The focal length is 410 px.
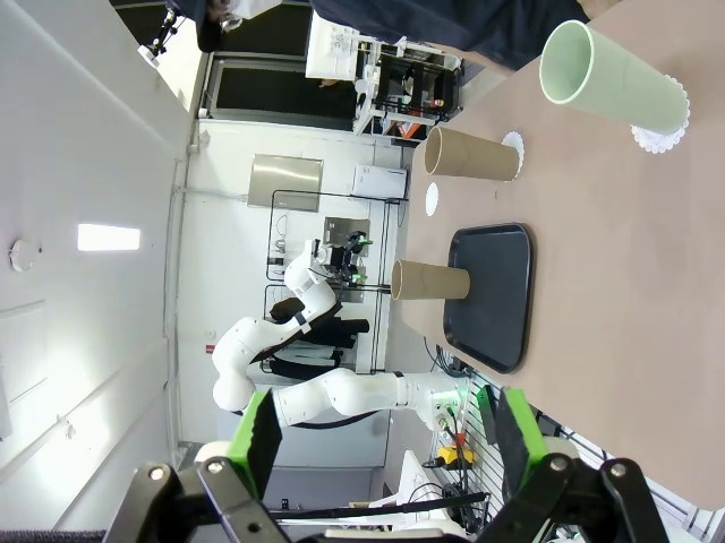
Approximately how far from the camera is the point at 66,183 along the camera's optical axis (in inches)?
78.85

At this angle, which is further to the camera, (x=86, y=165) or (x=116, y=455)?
(x=116, y=455)

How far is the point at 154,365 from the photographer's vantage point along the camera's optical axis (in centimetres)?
393.1

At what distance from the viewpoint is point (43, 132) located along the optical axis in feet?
5.407

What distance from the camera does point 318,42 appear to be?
3015 millimetres

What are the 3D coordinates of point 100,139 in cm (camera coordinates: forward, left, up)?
(234.6, 189.1, 102.7)

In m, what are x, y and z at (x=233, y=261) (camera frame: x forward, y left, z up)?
(4.585, 1.521, 0.243)

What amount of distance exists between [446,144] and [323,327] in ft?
12.709

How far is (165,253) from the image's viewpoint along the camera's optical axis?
419.5cm

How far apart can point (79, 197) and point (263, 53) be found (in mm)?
3306

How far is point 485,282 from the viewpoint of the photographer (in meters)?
0.789

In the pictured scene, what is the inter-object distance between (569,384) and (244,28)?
551.0 cm

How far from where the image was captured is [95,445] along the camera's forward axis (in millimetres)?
2446

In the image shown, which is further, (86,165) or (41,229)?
(86,165)

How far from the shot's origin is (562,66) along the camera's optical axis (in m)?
0.345

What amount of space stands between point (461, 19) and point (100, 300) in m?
3.027

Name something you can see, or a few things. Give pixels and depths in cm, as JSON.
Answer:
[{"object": "mint cup", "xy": [612, 79], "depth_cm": 28.0}]
